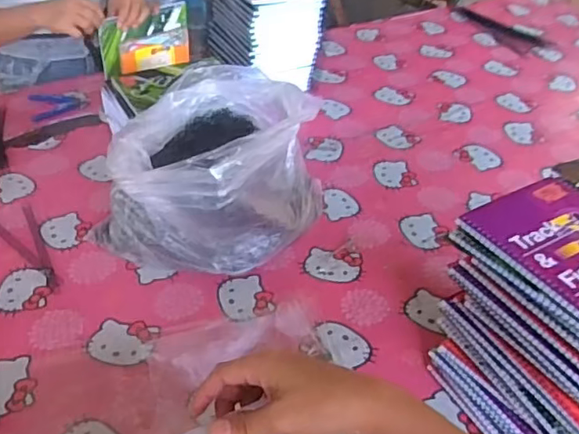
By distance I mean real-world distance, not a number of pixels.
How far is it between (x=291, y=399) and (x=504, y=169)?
0.833m

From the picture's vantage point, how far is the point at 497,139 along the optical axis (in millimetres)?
1177

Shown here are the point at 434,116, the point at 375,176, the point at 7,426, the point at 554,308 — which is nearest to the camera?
the point at 554,308

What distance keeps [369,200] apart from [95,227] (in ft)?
1.487

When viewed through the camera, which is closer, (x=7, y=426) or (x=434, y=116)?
(x=7, y=426)

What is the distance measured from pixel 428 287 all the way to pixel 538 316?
0.934 feet

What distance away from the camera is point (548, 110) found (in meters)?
1.275

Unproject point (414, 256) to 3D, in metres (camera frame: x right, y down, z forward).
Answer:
(0.192, 0.061, 0.887)

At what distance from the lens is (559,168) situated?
1106 millimetres

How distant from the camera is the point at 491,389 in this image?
2.079 ft

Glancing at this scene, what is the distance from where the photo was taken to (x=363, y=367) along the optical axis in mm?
727

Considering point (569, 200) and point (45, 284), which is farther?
point (45, 284)

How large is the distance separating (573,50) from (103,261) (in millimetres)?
1340

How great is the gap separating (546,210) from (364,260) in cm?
30.5

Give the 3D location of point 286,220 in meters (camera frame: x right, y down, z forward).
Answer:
(-0.005, 0.005, 0.774)

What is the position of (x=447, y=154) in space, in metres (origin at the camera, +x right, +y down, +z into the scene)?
(0.304, -0.120, 1.120)

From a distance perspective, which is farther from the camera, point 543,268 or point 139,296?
point 139,296

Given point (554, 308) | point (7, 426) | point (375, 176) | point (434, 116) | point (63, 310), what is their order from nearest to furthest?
point (554, 308) < point (7, 426) < point (63, 310) < point (375, 176) < point (434, 116)

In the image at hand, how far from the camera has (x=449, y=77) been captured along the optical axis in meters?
1.350

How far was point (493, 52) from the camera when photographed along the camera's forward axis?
149.1 centimetres

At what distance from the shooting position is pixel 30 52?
126.1 cm

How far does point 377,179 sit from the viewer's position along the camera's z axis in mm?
1028

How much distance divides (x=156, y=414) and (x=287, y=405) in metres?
0.321
